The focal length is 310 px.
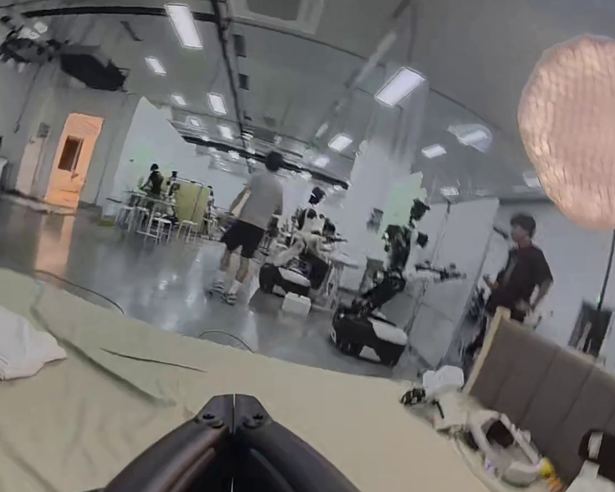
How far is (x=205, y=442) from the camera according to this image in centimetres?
7.2

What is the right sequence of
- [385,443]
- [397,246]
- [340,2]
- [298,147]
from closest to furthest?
[385,443]
[397,246]
[340,2]
[298,147]

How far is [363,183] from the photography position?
6.166m

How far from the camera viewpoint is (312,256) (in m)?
4.809

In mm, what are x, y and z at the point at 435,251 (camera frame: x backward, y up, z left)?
(-3614, -44, -1554)

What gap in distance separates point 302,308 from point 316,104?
5852 millimetres

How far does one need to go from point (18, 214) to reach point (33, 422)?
5.160m

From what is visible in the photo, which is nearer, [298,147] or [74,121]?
[74,121]

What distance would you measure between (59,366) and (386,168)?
6393mm

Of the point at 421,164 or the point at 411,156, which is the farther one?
the point at 421,164

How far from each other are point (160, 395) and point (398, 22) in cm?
506.8

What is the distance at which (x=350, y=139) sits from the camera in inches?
285.41

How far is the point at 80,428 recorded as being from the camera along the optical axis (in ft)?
1.138

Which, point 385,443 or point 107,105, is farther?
point 107,105

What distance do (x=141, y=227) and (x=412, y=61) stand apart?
246.91 inches

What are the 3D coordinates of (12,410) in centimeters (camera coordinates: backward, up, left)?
(-28.9, -26.9, 46.3)

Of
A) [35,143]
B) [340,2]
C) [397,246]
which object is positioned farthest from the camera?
[35,143]

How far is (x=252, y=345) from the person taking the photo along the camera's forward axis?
216.8 cm

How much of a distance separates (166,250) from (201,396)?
174.73 inches

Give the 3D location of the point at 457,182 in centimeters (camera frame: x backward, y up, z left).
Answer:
(-743.3, 164.0, -388.4)

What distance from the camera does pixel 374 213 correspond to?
611.4 cm

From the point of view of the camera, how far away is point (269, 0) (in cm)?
268.6

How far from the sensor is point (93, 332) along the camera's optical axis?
665mm
